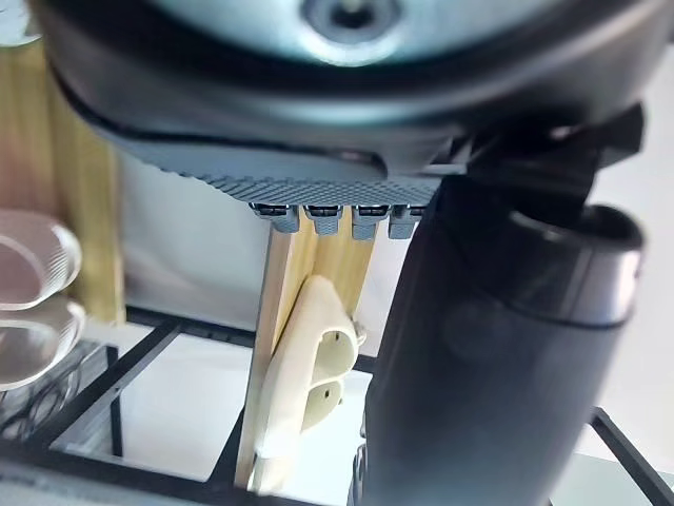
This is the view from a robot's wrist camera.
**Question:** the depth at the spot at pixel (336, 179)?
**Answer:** 0.067 m

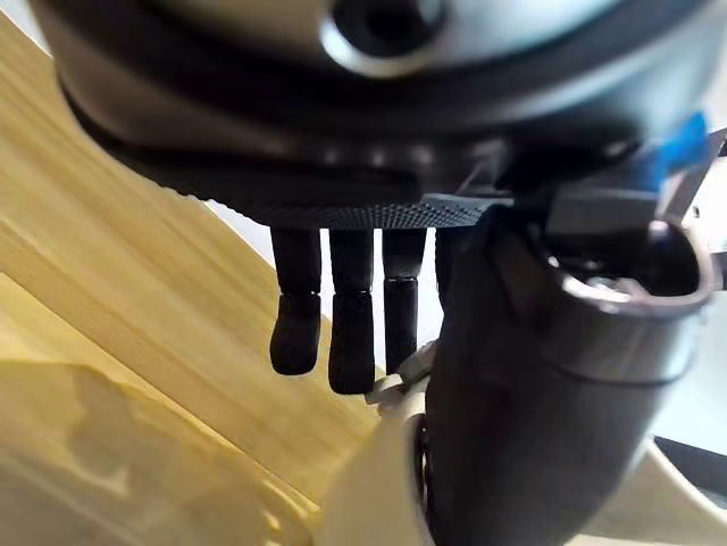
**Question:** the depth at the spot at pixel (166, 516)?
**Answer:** 0.109 m

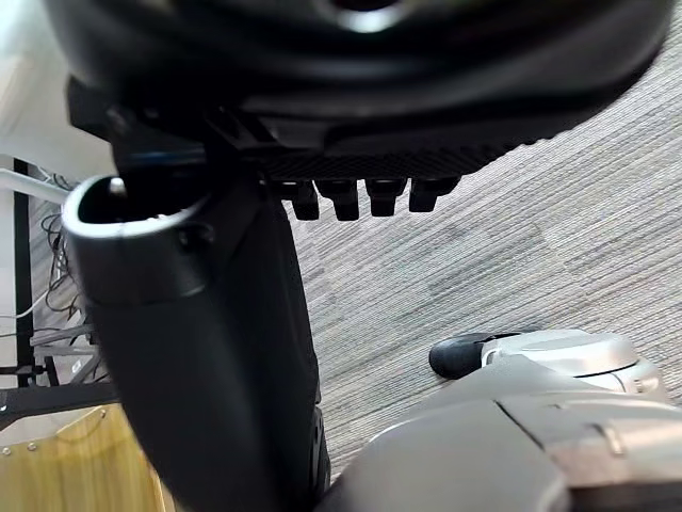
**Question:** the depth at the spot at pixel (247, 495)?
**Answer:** 0.057 m

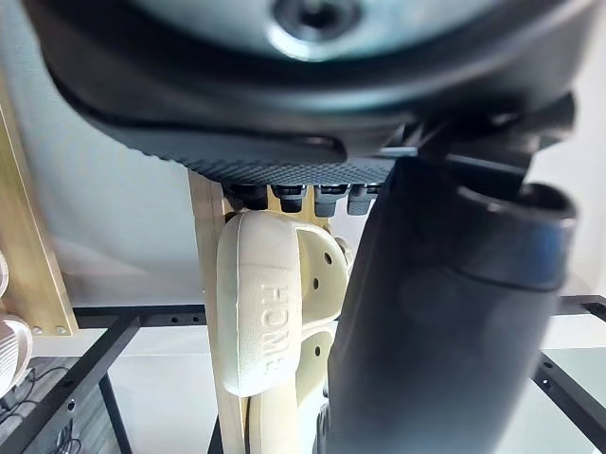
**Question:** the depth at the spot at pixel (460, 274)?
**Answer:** 0.049 m

